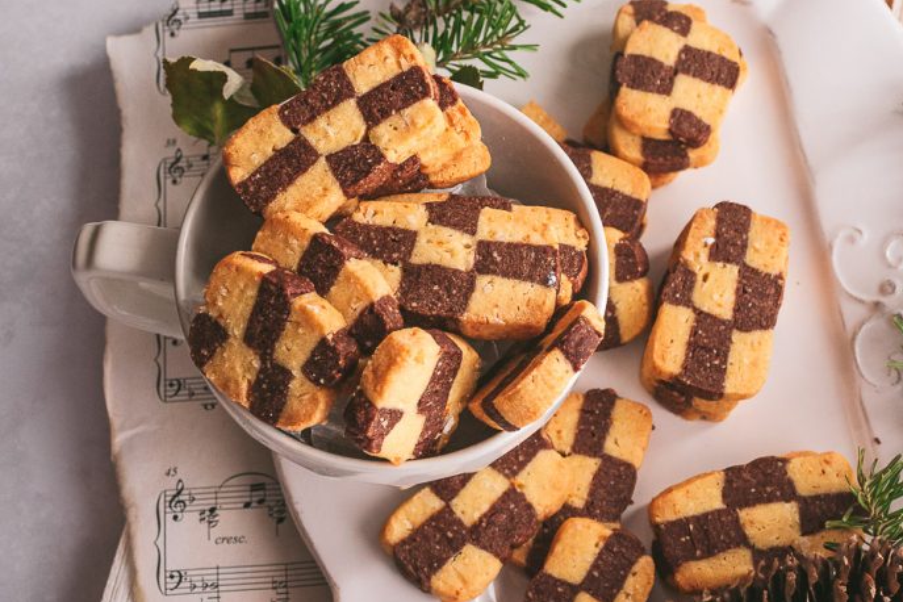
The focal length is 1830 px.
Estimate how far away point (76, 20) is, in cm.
60.8
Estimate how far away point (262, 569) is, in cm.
52.1
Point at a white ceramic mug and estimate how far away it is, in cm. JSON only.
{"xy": [225, 224], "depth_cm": 45.2}
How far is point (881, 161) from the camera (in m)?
0.517
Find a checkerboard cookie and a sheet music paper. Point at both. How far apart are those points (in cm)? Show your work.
Checkerboard cookie: at (352, 136), depth ≈ 43.7 cm
Sheet music paper: at (192, 443), depth ≈ 53.1 cm
Gap in the image plane ≈ 9.9 cm
Depth gap = 53.1 - 43.7 = 9.4 cm
Distance = √(gap in the image plane² + depth gap²) = √(9.9² + 9.4²) = 13.7 cm
